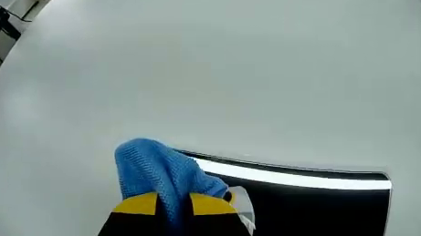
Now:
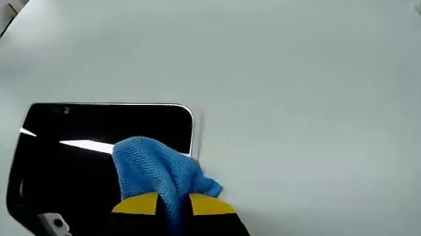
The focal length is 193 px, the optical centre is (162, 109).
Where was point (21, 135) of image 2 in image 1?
hidden
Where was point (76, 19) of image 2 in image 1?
[202, 15]
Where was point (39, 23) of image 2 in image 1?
[115, 5]
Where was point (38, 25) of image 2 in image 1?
[116, 8]
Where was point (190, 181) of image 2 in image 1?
on the gripper
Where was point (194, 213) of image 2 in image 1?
on the gripper
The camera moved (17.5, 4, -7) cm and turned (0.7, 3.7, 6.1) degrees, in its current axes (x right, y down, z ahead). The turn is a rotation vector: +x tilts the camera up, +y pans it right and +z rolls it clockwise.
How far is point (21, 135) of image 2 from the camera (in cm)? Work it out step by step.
Same point in image 1: hidden, so can't triangulate
Depth ~ 20.1 cm
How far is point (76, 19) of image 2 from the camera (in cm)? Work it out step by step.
Same point in image 1: (202, 15)
Lens distortion: too large to triangulate
Depth ~ 28.6 cm
